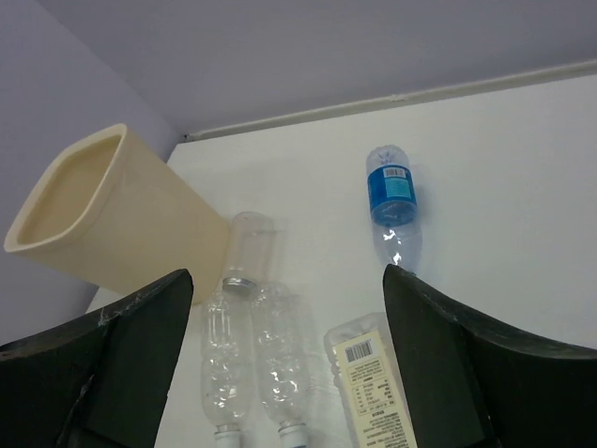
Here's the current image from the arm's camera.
Seen from the camera, the spot at pixel (386, 213) lies at a depth of 49.3 cm.
Seen from the camera, the spot at pixel (148, 254) lies at a depth of 53.2 cm.
Seen from the camera, the spot at pixel (319, 240) lies at a depth of 58.6 cm.
